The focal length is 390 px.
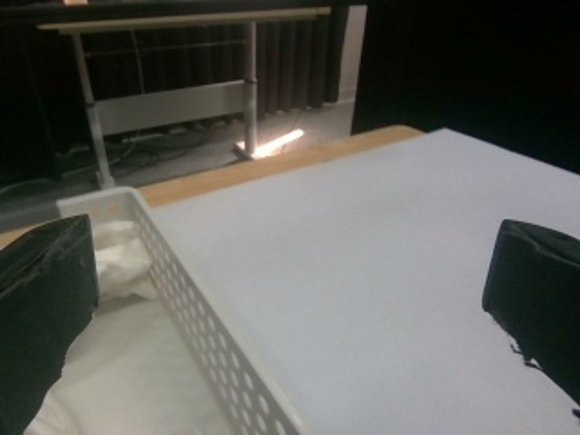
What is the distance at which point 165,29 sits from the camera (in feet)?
5.952

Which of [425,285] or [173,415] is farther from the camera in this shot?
[425,285]

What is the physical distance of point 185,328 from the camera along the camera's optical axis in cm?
28.9

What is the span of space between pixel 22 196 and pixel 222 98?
997mm

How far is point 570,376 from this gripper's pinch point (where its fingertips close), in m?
0.067

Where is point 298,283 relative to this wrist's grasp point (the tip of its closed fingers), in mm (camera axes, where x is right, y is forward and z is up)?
(8, 257, -54)

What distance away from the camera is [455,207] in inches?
19.88

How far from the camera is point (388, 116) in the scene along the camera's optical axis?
64.96 inches

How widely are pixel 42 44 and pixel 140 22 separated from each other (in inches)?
29.91

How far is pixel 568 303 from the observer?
7.2 centimetres

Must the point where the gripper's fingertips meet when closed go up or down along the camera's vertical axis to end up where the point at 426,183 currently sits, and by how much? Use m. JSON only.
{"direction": "up", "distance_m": 0.054}

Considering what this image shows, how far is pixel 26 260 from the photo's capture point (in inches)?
2.52

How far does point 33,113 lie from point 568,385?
5.655 feet

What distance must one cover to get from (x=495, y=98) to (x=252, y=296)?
46.81 inches

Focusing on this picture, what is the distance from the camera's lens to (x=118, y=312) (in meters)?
0.323

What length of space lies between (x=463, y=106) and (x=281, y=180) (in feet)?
3.491

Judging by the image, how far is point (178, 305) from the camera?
291 mm

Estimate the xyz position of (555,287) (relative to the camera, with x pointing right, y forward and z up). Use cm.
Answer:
(4.7, 7.4, -1.2)

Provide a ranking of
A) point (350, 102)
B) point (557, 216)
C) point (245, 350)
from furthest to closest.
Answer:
1. point (350, 102)
2. point (557, 216)
3. point (245, 350)

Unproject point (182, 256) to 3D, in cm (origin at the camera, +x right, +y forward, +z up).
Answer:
(-7.4, 26.3, -2.7)

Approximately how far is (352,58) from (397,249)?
8.707ft

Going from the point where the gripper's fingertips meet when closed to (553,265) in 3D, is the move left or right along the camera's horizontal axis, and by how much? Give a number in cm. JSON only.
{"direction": "right", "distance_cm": 4.8}

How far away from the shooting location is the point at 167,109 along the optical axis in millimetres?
1736

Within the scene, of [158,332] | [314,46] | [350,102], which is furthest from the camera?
[350,102]

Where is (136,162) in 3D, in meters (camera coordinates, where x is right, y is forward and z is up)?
(-0.784, 1.946, 0.282)

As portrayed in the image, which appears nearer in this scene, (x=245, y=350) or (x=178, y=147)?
(x=245, y=350)

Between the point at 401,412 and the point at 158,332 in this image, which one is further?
the point at 158,332
